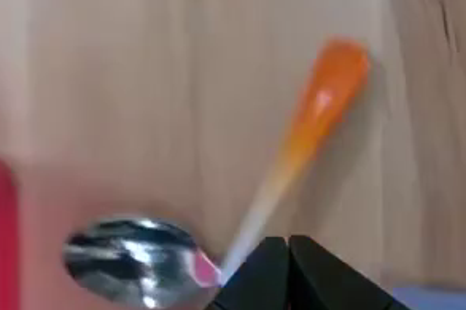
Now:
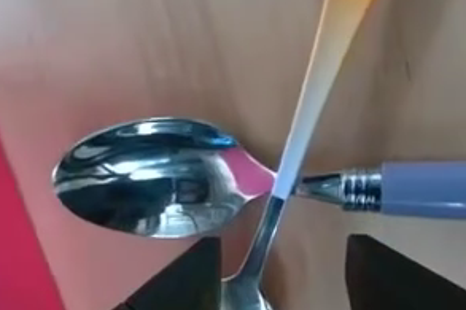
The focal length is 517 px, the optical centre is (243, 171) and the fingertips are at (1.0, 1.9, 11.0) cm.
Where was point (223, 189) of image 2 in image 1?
[184, 275]
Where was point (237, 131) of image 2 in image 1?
[200, 238]
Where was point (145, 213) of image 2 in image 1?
[126, 284]
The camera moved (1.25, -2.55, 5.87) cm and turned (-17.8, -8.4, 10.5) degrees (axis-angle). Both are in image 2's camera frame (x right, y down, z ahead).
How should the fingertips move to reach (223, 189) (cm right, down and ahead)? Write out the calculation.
Same point in image 1: (184, 275)
Lens distortion: small
Corrected for the turn = (184, 275) rotated by (17.8, 8.4, -10.5) degrees = (265, 115)
Parallax in y = 115 - 189 = -74 px
Pixels from centre = 115 - 171 = -56 px
Depth = (focal length * move down - pixels from centre * move ahead) / parallax = (517 * (-2.55) - (-56) * 5.87) / (-74) = (-1318.35 - (-328.72)) / (-74) = -989.63 / (-74) = 13.4 cm
Right of the camera = (x - centre x) * depth / focal length = (223 - 243) * 13.4 / 517 = -0.5 cm
Down from the camera = (y - centre y) * depth / focal length = (189 - 171) * 13.4 / 517 = 0.5 cm
Offset = (right, down, depth) - fingertips = (-0.5, 0.5, 13.4) - (1.0, 1.9, 11.0) = (-1.5, -1.4, 2.4) cm
Would the fingertips close on that exact spot? no
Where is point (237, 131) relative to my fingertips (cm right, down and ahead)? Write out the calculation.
Same point in image 1: (200, 238)
Lens distortion: small
Corrected for the turn = (200, 238) rotated by (17.8, 8.4, -10.5) degrees = (274, 76)
Parallax in y = 76 - 131 = -55 px
Pixels from centre = 76 - 171 = -95 px
Depth = (focal length * move down - pixels from centre * move ahead) / parallax = (517 * (-2.55) - (-95) * 5.87) / (-55) = (-1318.35 - (-557.65)) / (-55) = -760.7 / (-55) = 13.8 cm
Right of the camera = (x - centre x) * depth / focal length = (237 - 243) * 13.8 / 517 = -0.2 cm
Down from the camera = (y - centre y) * depth / focal length = (131 - 171) * 13.8 / 517 = -1.1 cm
Offset = (right, down, depth) - fingertips = (-0.2, -1.1, 13.8) - (1.0, 1.9, 11.0) = (-1.2, -3.0, 2.8) cm
Would the fingertips close on that exact spot? no
